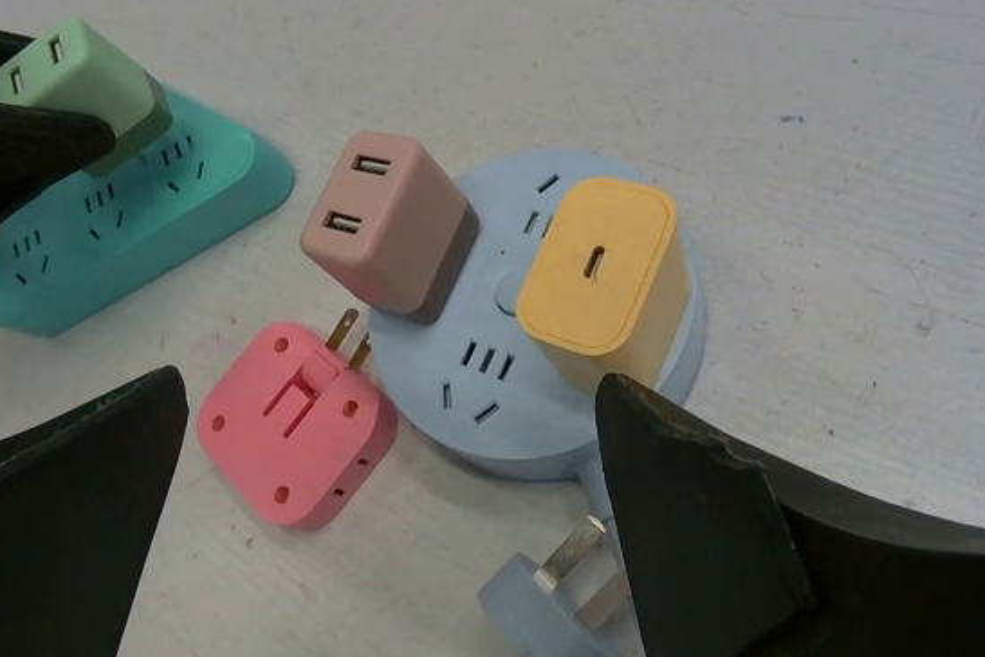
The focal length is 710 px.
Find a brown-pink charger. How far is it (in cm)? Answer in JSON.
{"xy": [383, 221], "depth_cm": 18.3}
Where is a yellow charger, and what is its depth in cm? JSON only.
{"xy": [598, 284], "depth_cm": 15.6}
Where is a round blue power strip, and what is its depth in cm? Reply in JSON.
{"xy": [507, 392], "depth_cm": 20.0}
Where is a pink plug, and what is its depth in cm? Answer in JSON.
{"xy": [294, 426], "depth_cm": 24.2}
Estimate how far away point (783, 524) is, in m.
0.075
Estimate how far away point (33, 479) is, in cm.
9.3
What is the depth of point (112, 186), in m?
0.299
